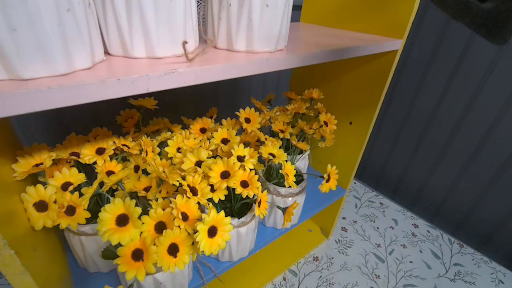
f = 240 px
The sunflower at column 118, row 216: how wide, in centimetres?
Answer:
It's about 3.6 cm across.
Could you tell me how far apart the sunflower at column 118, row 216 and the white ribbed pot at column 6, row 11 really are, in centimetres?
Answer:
About 14.5 cm, straight-line.
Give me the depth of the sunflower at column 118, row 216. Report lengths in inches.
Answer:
It's about 8.3 in away.
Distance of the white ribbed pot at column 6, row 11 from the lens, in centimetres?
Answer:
I'd say 12.9 cm.
